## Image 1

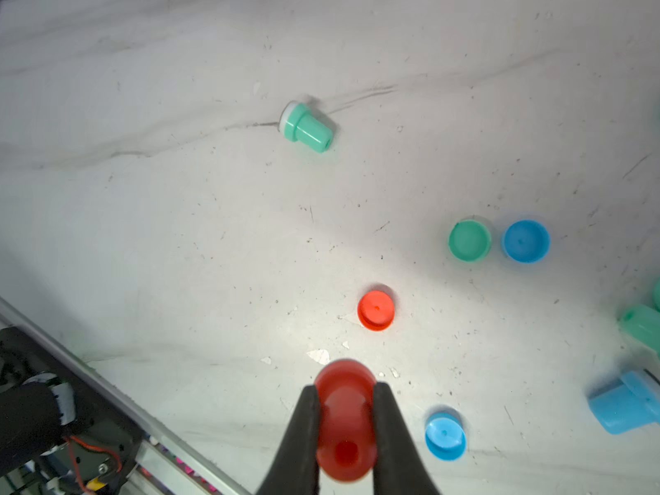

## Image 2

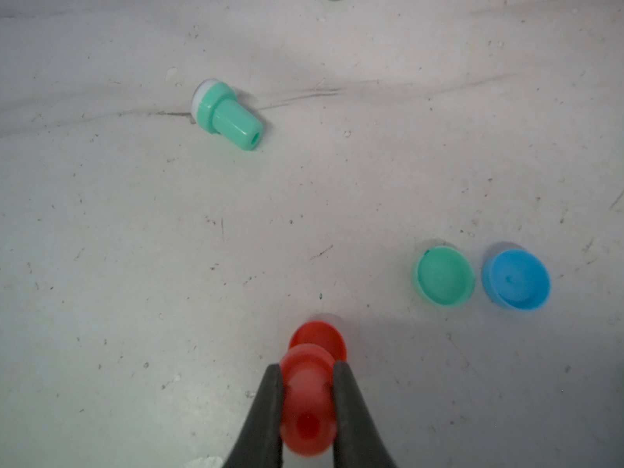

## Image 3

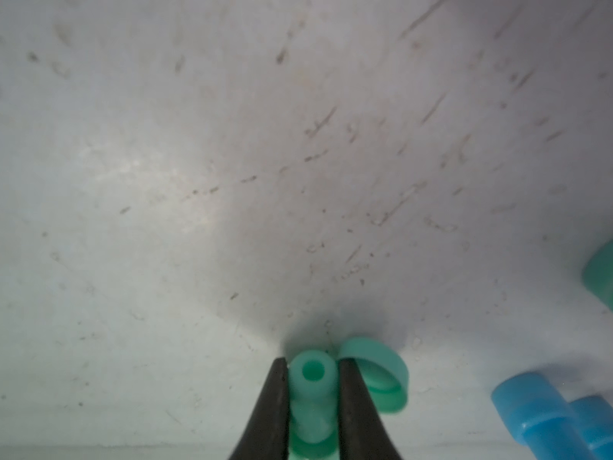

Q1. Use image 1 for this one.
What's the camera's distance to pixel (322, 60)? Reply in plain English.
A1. About 0.213m.

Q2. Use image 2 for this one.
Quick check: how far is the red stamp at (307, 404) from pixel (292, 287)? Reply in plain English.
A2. Looks like 0.064m.

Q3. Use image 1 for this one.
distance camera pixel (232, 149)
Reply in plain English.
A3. I'd say 0.237m.

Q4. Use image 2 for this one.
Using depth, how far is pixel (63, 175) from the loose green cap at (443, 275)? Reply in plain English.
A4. My estimate is 0.223m.

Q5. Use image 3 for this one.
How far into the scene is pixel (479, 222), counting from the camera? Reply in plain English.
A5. Roughly 0.076m.

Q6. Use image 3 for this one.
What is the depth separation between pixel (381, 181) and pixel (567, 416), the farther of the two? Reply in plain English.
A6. 0.036m more distance.

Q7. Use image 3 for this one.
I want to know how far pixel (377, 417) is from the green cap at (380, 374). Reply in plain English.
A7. I get 0.026m.

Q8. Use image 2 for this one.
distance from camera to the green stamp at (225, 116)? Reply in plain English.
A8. Looks like 0.136m.

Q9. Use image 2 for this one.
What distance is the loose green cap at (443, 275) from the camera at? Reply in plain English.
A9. Roughly 0.130m.

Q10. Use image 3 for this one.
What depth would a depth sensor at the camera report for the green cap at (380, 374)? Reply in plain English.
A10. It's about 0.092m away.

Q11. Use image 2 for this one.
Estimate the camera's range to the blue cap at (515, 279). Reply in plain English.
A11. Maybe 0.129m.

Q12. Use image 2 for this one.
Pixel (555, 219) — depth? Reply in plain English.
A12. Its depth is about 0.137m.

